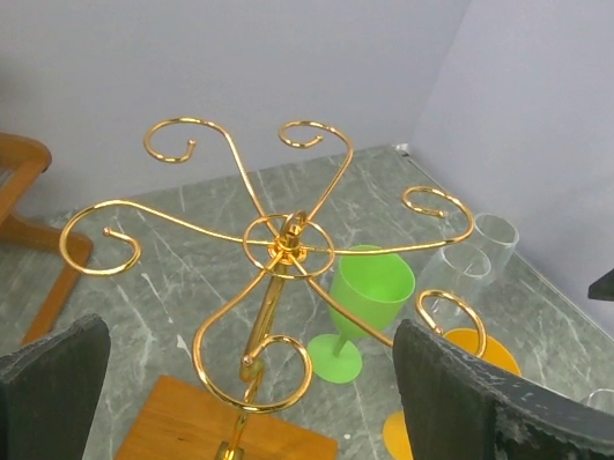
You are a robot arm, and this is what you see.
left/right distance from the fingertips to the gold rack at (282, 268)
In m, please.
Approximately 0.013 metres to the right.
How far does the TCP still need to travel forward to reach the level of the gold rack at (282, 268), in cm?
Roughly 10.9 centimetres ahead of the tips.
